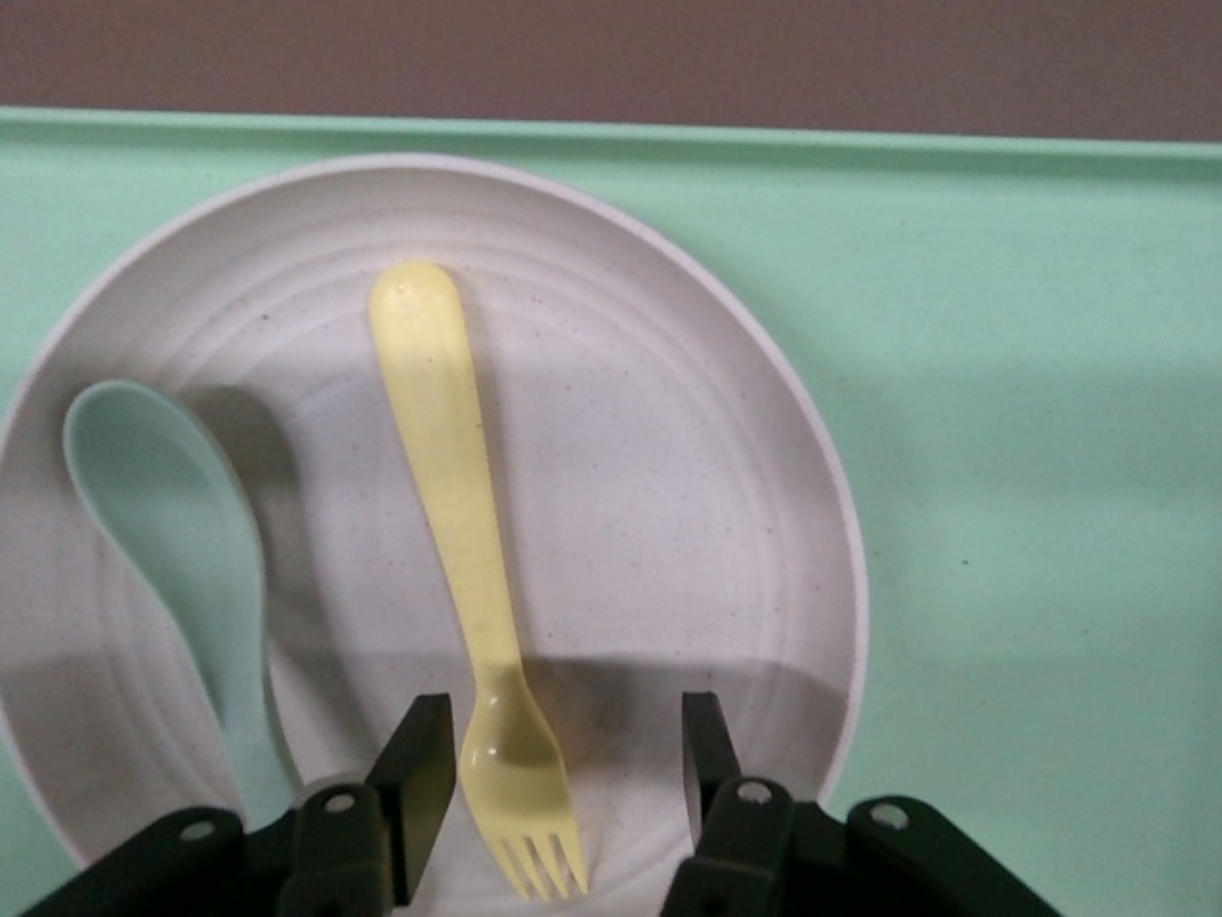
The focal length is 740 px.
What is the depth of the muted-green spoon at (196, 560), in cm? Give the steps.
Actual size ≈ 8.4 cm
Edge pixels: (105, 381), (278, 720)
Apparent size = √((278 − 105)² + (720 − 381)²) = 381 px
Distance = focal length × actual size / apparent size = 740 × 8.4 / 381 = 16.3 cm
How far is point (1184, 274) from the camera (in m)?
0.166
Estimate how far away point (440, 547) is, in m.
0.176
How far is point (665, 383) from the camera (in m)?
0.174
